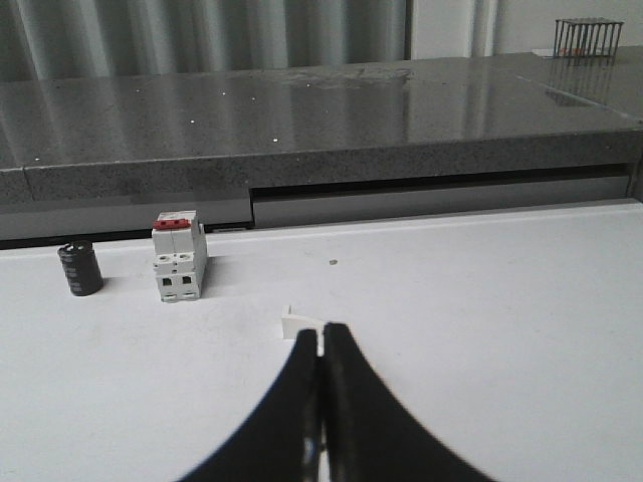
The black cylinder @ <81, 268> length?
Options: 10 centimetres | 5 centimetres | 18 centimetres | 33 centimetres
5 centimetres
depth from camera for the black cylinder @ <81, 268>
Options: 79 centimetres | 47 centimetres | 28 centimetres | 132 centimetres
47 centimetres
